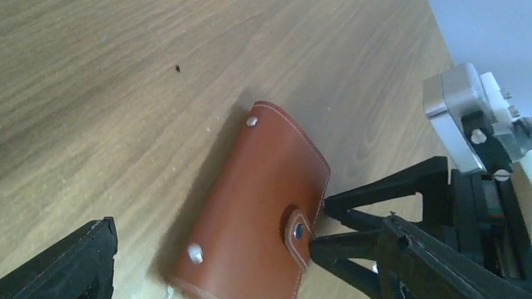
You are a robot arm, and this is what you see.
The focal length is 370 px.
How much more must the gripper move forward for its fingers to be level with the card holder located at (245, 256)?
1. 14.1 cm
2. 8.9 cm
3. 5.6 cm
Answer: 3. 5.6 cm
